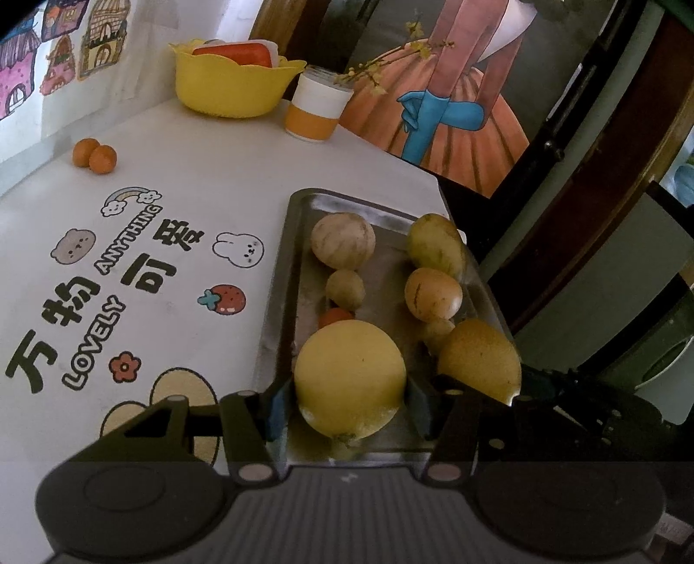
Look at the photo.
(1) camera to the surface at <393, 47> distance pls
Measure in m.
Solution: 0.605 m
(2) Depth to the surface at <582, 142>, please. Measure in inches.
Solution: 29.0 in
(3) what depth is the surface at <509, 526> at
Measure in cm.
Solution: 4.0 cm
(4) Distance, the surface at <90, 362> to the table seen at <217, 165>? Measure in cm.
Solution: 24.8 cm
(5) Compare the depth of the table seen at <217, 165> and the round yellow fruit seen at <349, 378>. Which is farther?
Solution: the table
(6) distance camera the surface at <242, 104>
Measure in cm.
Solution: 36.5 cm
